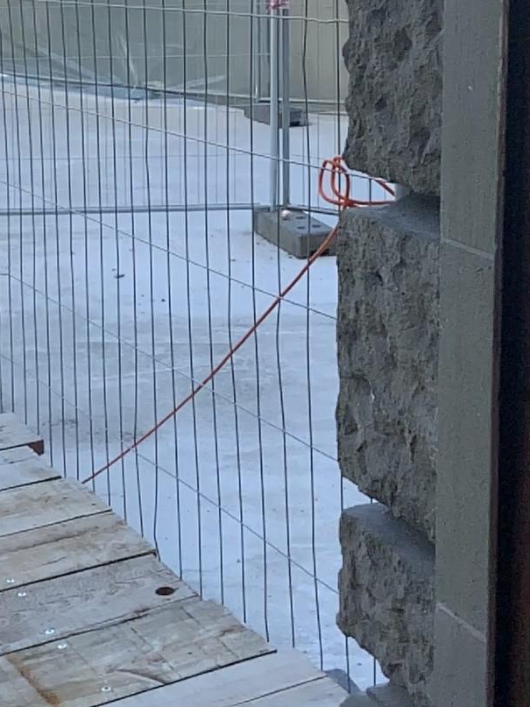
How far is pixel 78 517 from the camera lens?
147 inches

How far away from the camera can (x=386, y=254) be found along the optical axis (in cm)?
208

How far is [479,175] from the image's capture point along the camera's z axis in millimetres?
1660

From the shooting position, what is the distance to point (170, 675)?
3.07m

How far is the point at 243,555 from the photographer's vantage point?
4246 millimetres

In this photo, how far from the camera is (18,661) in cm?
310

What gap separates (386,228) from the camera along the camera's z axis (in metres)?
2.09

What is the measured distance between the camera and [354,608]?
7.61ft

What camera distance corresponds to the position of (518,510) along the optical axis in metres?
1.42
